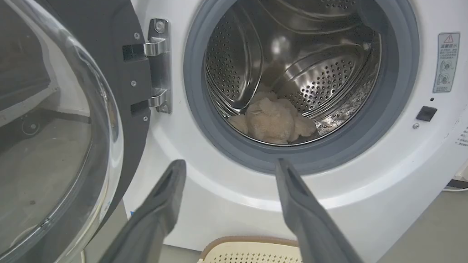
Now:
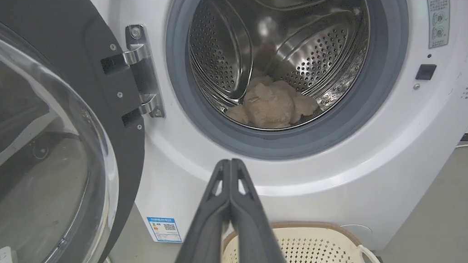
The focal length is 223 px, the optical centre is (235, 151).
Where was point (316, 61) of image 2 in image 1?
[321, 86]
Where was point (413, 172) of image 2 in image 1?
[400, 206]
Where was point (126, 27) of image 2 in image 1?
[152, 20]
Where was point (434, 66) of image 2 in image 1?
[434, 110]
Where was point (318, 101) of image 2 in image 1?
[317, 124]
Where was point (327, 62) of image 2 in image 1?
[331, 89]
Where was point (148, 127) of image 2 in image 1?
[153, 120]
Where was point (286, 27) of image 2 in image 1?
[298, 49]
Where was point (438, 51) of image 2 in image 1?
[440, 96]
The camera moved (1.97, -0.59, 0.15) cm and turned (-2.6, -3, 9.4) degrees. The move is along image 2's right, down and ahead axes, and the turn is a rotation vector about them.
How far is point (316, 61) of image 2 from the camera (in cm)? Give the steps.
Match in image 1: (321, 86)
Lens distortion: small
Corrected for the turn = (321, 86) rotated by (2.6, 3, -9.4) degrees = (323, 59)
Parallax in x = 323 - 316 = 7 px, too small to triangulate
Estimated depth ≈ 66.8 cm
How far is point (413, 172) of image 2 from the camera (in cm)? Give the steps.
Match in image 1: (400, 206)
Lens distortion: too large to triangulate
Estimated depth ≈ 39.2 cm
